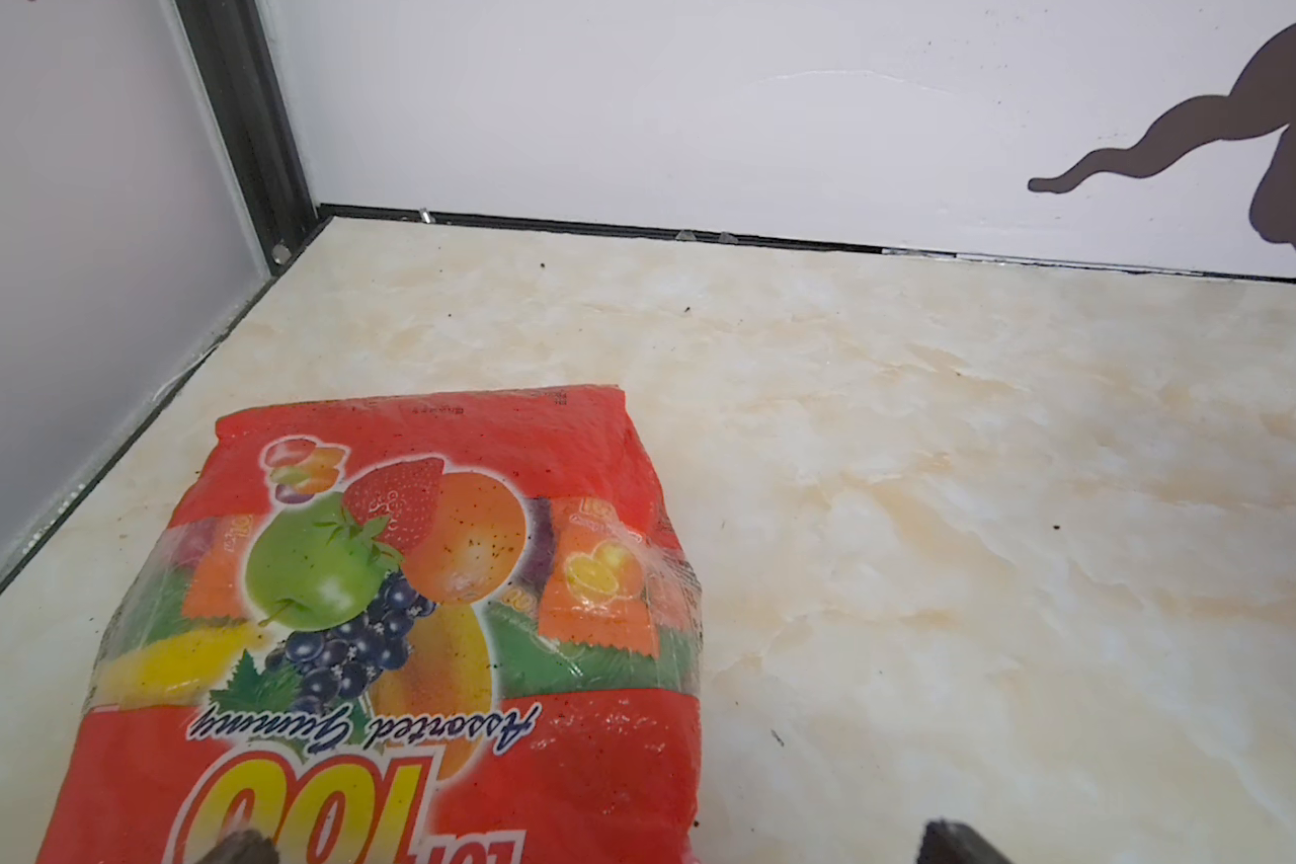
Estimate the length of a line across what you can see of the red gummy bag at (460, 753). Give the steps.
True size ≈ 13.5 cm
Endpoints: (71, 762), (698, 749)
Apparent size = √((698 − 71)² + (762 − 749)²) = 627 px
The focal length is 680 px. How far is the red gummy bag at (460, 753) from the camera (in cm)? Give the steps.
Distance = focal length × true size ÷ apparent size = 680 × 13.5 ÷ 627 = 14.6 cm
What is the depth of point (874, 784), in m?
0.186
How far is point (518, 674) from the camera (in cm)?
15.8
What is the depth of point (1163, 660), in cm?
21.0
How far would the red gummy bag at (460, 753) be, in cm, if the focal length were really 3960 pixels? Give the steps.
Distance = focal length × true size ÷ apparent size = 3960 × 13.5 ÷ 627 = 85.3 cm
